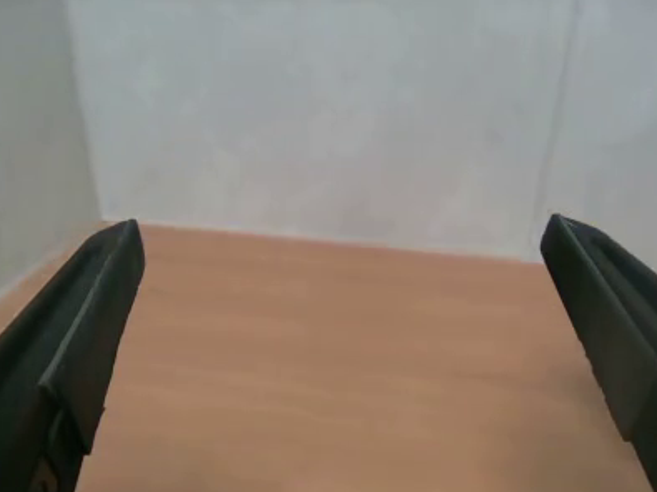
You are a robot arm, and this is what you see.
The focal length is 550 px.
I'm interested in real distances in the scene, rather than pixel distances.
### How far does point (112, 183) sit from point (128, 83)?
~190 mm

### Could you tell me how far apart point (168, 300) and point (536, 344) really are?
~504 mm

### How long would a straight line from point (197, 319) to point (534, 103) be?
~574 mm

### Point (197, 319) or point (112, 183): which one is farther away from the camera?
point (112, 183)

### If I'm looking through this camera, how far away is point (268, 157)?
~900 mm

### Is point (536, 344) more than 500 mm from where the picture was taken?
yes

